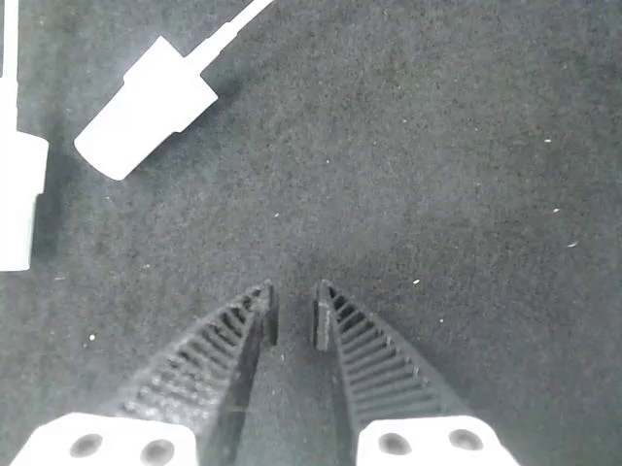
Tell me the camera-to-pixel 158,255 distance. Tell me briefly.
14.6 cm, roughly.
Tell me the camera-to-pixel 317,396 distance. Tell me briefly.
14.4 cm, roughly.
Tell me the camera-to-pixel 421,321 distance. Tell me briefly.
14.0 cm, roughly.
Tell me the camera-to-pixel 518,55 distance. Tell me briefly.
13.9 cm, roughly.
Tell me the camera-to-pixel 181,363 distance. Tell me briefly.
9.2 cm, roughly.
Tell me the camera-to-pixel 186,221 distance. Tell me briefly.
14.6 cm, roughly.
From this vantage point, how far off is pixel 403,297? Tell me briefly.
It's roughly 14.0 cm from the lens.
